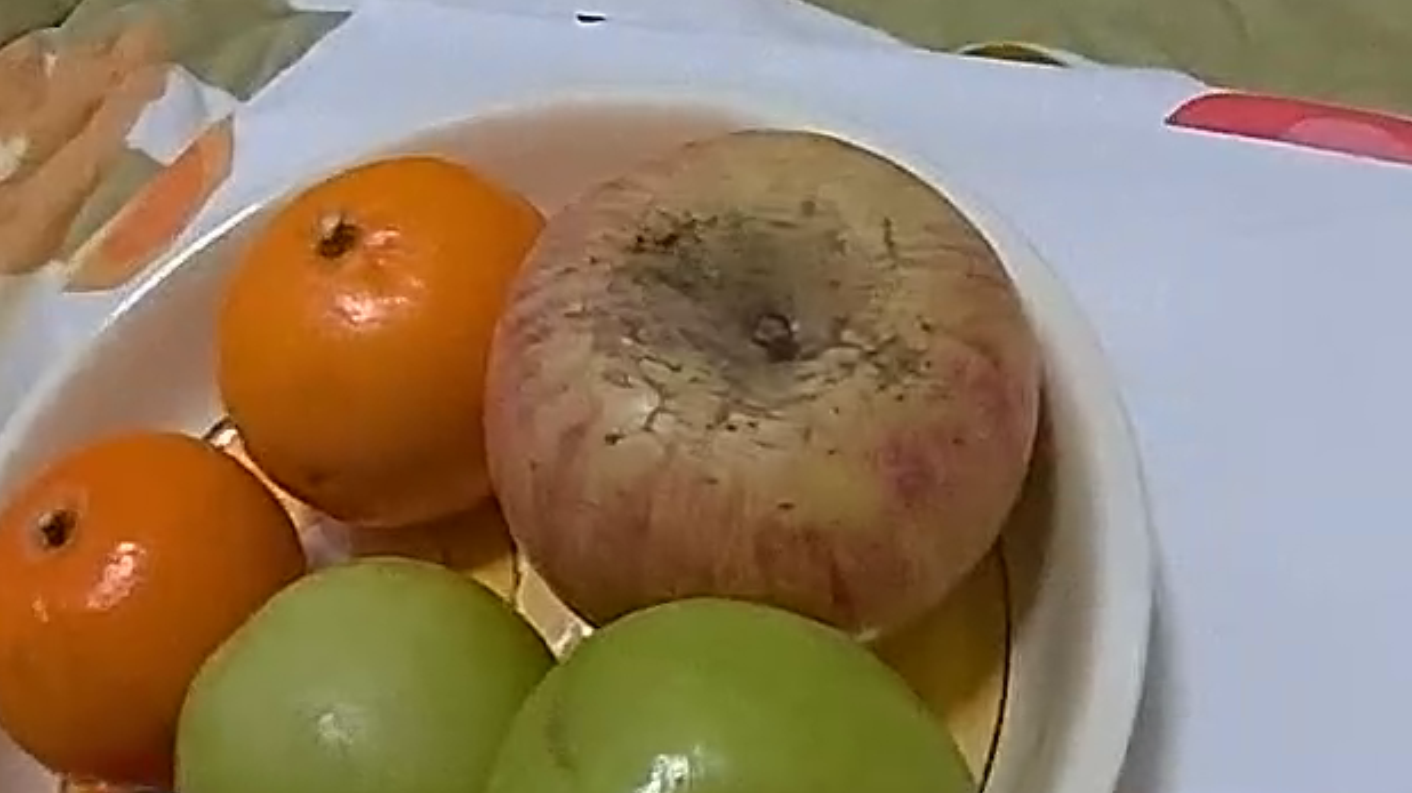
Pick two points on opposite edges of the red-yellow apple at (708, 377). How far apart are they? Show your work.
True size: about 6.8 cm
Opposite edges: (489, 360), (1042, 404)
Size in pixels = sqrt((1042 - 489)^2 + (404 - 360)^2) = 555 px
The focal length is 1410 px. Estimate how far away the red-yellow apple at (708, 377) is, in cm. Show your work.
Depth = focal length * true size / size in pixels = 1410 * 6.8 / 555 = 17.3 cm
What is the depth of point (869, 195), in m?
0.176
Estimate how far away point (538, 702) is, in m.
0.139
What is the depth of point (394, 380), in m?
0.200
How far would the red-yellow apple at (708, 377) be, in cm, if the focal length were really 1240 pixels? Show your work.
Depth = focal length * true size / size in pixels = 1240 * 6.8 / 555 = 15.2 cm
